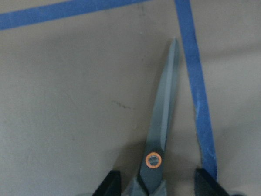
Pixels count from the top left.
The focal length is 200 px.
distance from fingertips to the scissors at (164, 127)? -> roughly 4.8 centimetres
